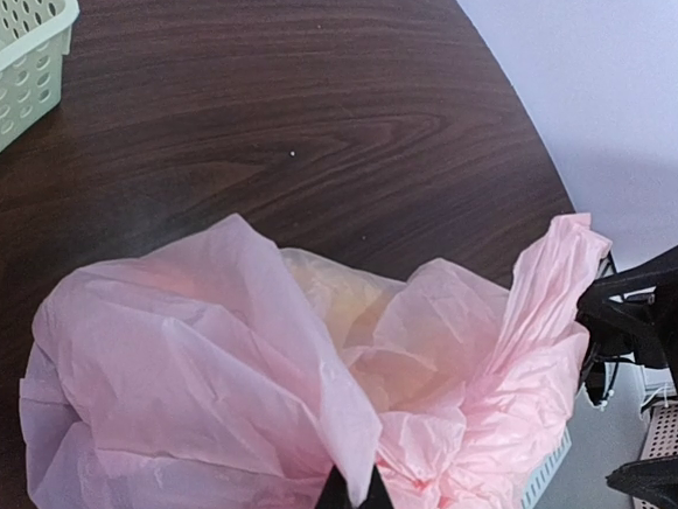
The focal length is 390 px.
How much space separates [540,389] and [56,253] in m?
0.24

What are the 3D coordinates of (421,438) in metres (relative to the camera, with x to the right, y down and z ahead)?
(0.023, 0.052, 0.101)

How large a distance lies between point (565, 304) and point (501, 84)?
0.49 metres

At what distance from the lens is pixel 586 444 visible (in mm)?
393

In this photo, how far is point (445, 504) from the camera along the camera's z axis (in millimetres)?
102

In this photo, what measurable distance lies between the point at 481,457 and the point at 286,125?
25.7 cm

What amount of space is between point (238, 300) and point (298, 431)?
0.05 meters

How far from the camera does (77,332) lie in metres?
0.12

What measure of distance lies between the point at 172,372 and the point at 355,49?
35.6 cm

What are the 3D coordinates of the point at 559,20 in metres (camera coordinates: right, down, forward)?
(0.349, -0.382, 0.487)

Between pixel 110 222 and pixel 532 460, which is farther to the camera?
pixel 110 222

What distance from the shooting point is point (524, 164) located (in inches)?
18.92

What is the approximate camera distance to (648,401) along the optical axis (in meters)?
0.53

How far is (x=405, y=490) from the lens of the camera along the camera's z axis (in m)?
0.10

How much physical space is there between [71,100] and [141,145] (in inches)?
2.42

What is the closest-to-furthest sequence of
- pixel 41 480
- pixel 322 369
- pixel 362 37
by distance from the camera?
pixel 322 369 → pixel 41 480 → pixel 362 37

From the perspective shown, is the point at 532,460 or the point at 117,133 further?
the point at 117,133

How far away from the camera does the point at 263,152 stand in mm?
270

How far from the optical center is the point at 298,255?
25.1 cm

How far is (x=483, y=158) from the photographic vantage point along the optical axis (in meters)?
0.42

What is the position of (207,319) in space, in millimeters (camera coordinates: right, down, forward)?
(-42, 20, 118)

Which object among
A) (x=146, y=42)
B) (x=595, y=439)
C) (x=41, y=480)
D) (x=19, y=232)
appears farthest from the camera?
(x=595, y=439)

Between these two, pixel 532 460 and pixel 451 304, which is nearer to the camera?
pixel 532 460
